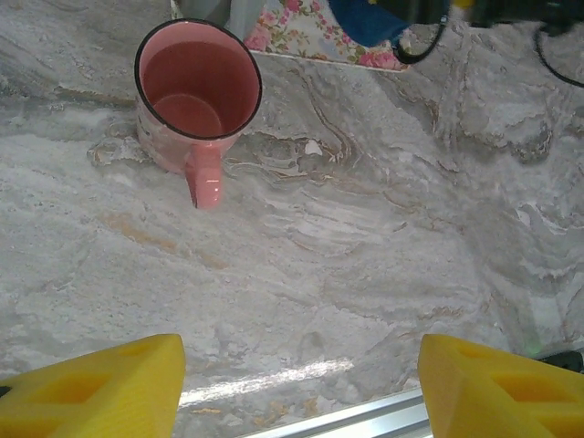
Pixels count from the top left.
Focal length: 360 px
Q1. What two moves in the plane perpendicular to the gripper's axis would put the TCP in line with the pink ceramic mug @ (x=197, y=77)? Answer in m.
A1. left 0.092 meters and up 0.049 meters

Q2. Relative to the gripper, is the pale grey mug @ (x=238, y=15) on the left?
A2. yep

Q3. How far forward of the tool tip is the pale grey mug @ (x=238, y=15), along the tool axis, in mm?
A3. 295 millimeters

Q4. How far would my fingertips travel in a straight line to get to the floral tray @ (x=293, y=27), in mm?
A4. 410 millimeters

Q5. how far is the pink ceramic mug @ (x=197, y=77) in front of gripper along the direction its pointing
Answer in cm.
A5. 27.1 centimeters

